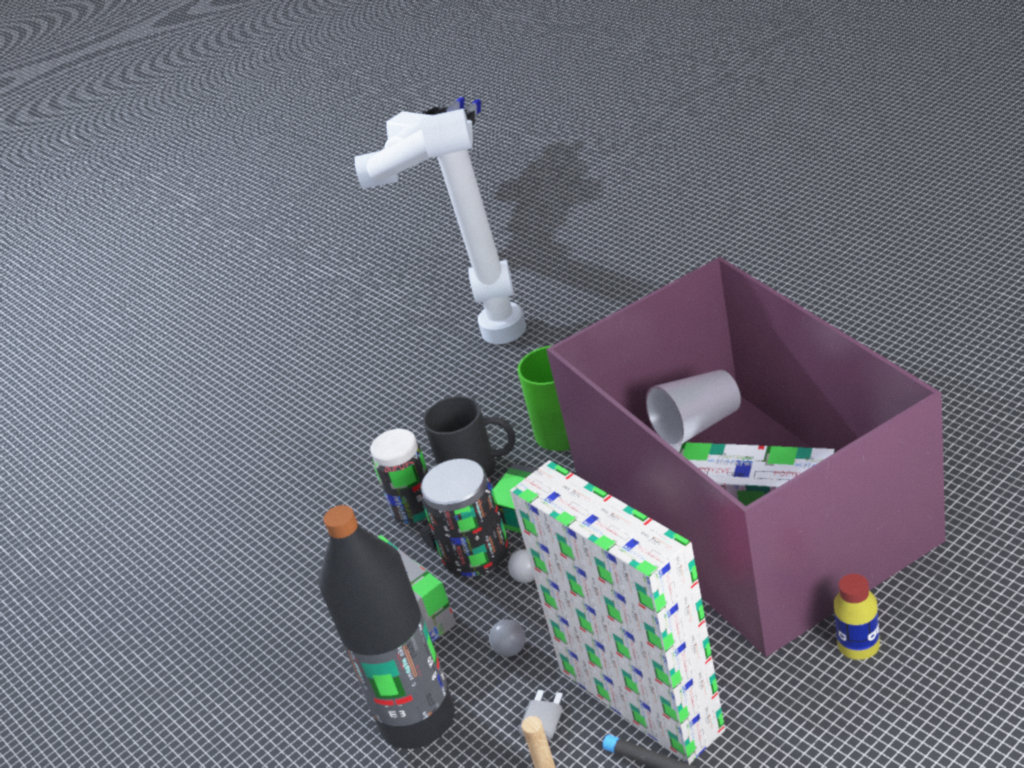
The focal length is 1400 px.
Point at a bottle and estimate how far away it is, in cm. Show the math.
Position in the image: (856, 618)
Edges: (835, 618), (877, 615)
Span in pixels = √((877 - 835)² + (618 - 615)²) = 42 px
Actual span ≈ 4.3 cm
Depth = focal length × actual span / span in pixels = 1400 × 4.3 / 42 = 143.3 cm
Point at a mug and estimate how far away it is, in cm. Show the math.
Position in the image: (466, 438)
Edges: (425, 412), (494, 458)
Span in pixels = √((494 - 425)² + (458 - 412)²) = 83 px
Actual span ≈ 10.9 cm
Depth = focal length × actual span / span in pixels = 1400 × 10.9 / 83 = 183.9 cm
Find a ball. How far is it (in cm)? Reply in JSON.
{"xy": [520, 567], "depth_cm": 165.5}
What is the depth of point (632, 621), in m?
1.342
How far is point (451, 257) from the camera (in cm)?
229.7
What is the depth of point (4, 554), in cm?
193.0
